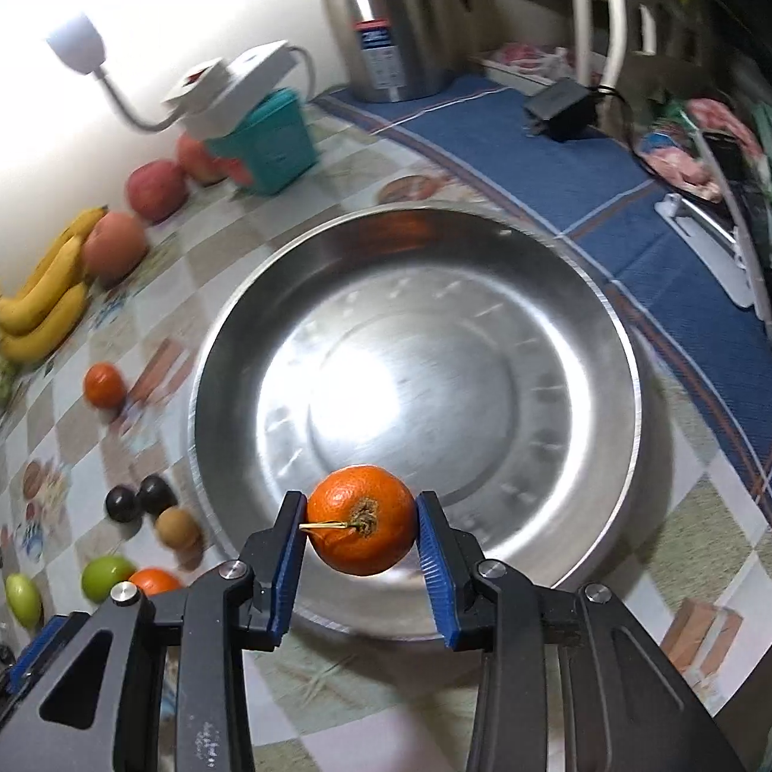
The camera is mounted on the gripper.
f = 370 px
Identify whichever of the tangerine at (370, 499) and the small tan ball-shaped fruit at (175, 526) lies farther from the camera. the small tan ball-shaped fruit
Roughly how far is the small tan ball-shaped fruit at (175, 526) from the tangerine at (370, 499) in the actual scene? 13.3 cm
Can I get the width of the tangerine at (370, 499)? 3.3 cm
